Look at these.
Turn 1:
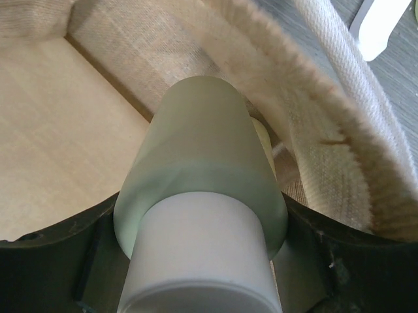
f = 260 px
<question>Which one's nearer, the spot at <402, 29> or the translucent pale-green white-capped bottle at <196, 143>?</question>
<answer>translucent pale-green white-capped bottle at <196, 143></answer>
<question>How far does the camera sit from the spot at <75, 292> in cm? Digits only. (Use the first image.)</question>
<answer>7.6</answer>
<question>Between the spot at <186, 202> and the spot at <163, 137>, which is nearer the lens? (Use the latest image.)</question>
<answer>spot at <186, 202></answer>
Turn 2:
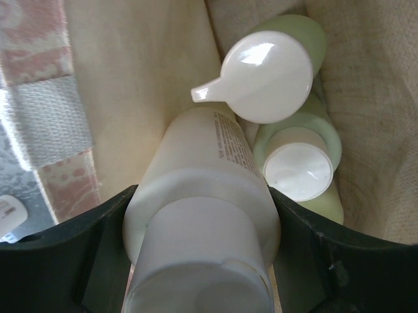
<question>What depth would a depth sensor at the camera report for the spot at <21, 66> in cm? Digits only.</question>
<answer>10.6</answer>
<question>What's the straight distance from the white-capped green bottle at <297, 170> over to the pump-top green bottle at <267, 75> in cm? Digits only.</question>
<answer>7.8</answer>
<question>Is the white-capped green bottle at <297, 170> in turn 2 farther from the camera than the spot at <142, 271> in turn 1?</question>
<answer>yes</answer>
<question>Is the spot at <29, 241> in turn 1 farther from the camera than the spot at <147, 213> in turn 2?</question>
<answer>no</answer>
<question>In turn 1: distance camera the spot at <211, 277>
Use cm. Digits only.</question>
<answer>6.1</answer>
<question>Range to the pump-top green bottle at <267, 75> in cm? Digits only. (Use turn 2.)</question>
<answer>13.3</answer>
